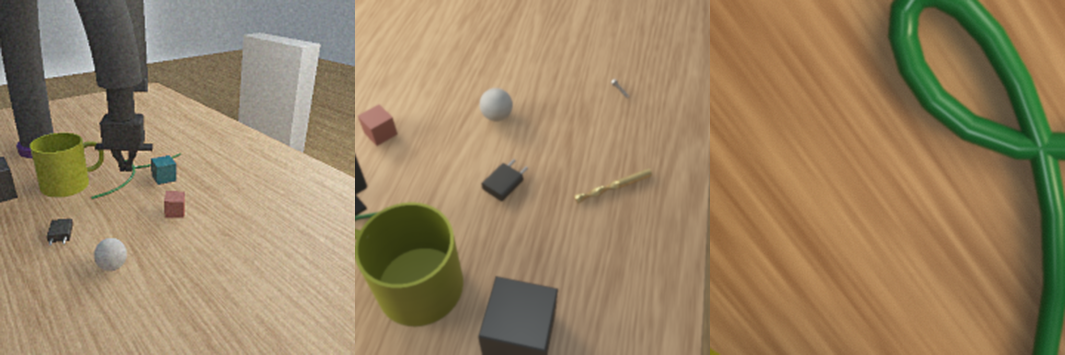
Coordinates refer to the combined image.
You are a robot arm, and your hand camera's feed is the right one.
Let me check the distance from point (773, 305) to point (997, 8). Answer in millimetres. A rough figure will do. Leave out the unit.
74
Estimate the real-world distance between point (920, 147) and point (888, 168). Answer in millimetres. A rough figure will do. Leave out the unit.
7
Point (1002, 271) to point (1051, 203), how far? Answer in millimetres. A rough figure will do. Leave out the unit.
19
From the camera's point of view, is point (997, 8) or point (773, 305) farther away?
point (773, 305)
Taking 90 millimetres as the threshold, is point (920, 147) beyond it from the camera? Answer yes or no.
Yes
